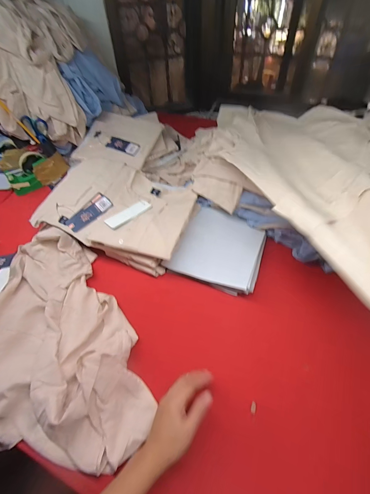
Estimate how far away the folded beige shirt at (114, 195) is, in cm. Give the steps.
Endpoints: (55, 187), (181, 232)
Real size ≈ 36.0 cm
Size in the image = sqrt((181 - 55)^2 + (232 - 187)^2) = 134 px
Focal length ≈ 240 px
Depth = focal length * real size / size in the image = 240 * 36.0 / 134 = 64.5 cm
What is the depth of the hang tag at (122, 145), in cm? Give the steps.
Endpoints: (108, 141), (138, 151)
Real size ≈ 10.1 cm
Size in the image = sqrt((138 - 108)^2 + (151 - 141)^2) = 32 px
Depth = focal length * real size / size in the image = 240 * 10.1 / 32 = 75.8 cm
